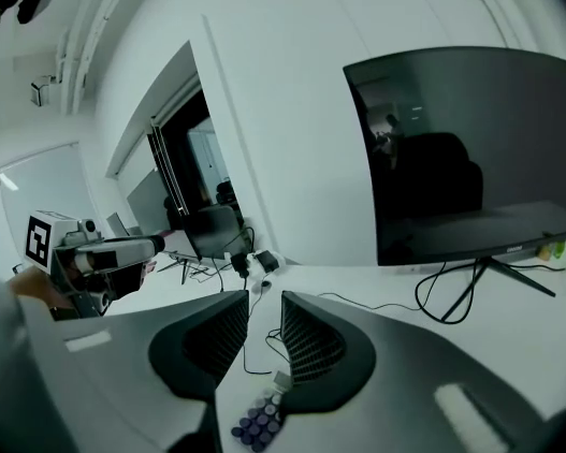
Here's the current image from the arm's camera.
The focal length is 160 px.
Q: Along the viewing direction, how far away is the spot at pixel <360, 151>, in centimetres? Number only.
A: 40
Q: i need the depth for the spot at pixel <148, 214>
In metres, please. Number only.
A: 0.59
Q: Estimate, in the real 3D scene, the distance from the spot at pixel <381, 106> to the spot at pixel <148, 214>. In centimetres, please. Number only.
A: 86
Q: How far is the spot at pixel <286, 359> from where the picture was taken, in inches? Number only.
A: 11
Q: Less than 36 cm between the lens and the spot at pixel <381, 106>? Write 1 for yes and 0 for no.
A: 1
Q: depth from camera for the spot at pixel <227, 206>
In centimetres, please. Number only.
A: 55
